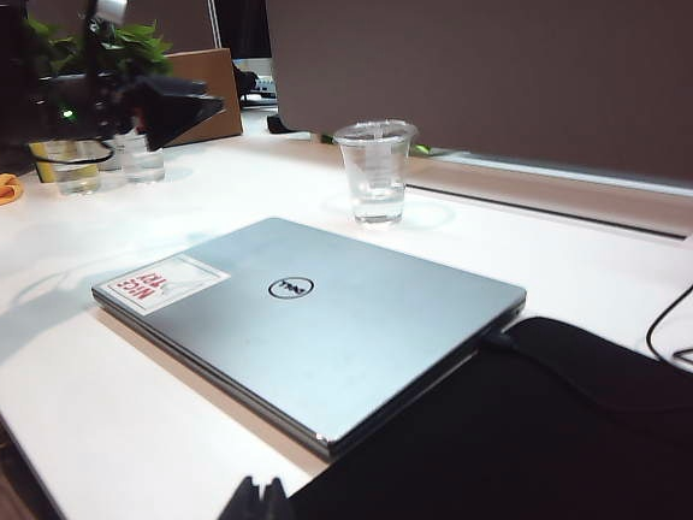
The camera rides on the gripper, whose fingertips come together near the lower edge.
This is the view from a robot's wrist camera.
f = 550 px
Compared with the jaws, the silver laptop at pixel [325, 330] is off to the right.
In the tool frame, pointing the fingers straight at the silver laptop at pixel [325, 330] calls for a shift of 1.1 centimeters to the right and 16.0 centimeters down.
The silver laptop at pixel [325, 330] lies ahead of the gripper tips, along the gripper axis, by 27.0 centimeters.
